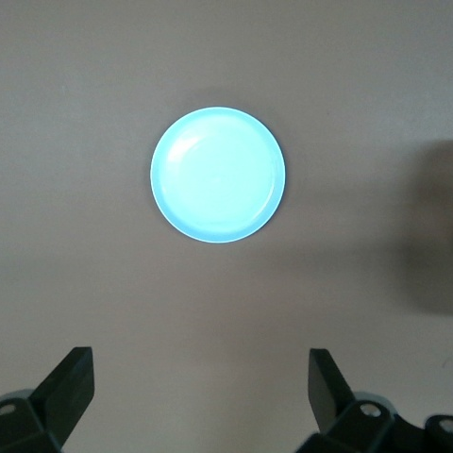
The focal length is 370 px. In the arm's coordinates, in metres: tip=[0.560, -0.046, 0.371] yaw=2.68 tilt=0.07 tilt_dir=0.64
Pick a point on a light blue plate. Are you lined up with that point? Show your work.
Light blue plate: at (217, 175)
Spot straight below the gripper: (224, 236)
Gap right in the picture ≈ -0.008 m
Gap up in the picture ≈ 0.086 m
Picture right, in the arm's axes = (cos(yaw), sin(yaw)) = (cos(2.68), sin(2.68)) = (-0.895, 0.445)
Picture up, in the arm's axes = (-sin(yaw), cos(yaw)) = (-0.445, -0.895)
Move = gap right × picture right + gap up × picture up = -0.008 × (-0.895, 0.445) + 0.086 × (-0.445, -0.895) = (-0.031, -0.081) m
New position = tip + move = (0.560, -0.046) + (-0.031, -0.081) = (0.529, -0.127) m
Length of the move = √((-0.031)² + (-0.081)²) = 0.087 m
Lined up (within 0.02 m)? 0.087 ≥ 0.02, so no
